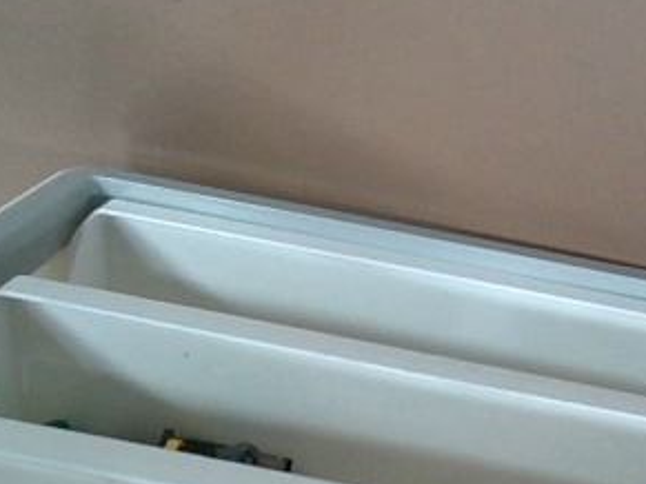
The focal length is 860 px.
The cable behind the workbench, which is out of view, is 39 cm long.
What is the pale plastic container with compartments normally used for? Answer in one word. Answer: Storage
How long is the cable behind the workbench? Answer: The cable behind the workbench is 39 cm long.
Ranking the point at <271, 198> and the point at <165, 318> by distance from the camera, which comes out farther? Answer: The point at <271, 198>.
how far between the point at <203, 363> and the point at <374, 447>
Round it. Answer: ~6 centimetres.
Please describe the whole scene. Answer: A pale plastic container with several long compartments fills the lower part of the photo, in front of a plain brownish surface. The compartment at the back looks empty, while a nearer one holds a few small, dark and colourful items that are partly hidden by its front wall. The picture is a little blurry.
